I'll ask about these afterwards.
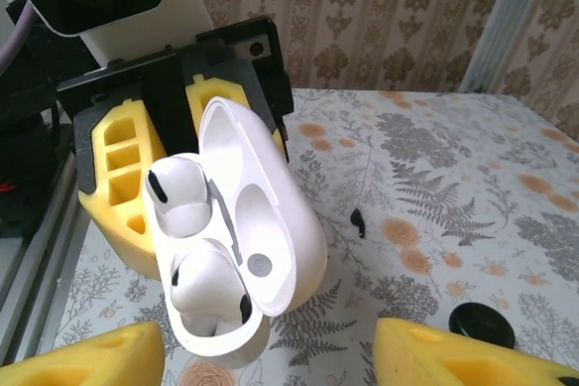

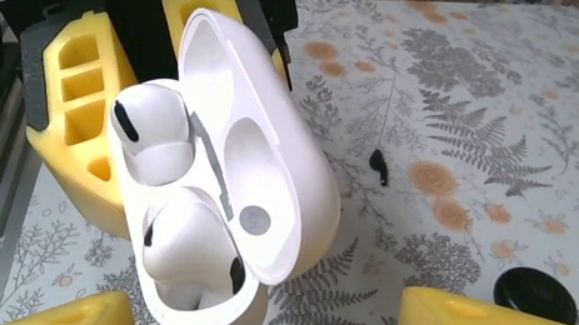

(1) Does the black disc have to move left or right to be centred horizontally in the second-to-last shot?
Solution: left
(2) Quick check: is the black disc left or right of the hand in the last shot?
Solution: right
